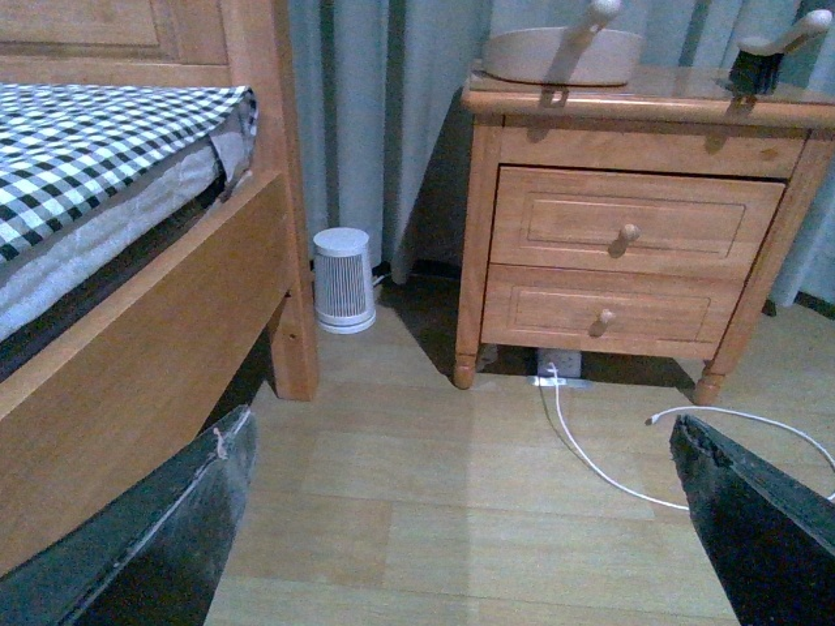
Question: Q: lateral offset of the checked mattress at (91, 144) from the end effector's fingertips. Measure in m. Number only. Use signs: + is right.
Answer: -0.248

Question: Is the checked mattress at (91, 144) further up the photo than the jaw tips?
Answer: yes

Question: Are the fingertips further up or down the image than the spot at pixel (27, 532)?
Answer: up

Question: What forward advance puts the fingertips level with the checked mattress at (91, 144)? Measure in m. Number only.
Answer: 0.316

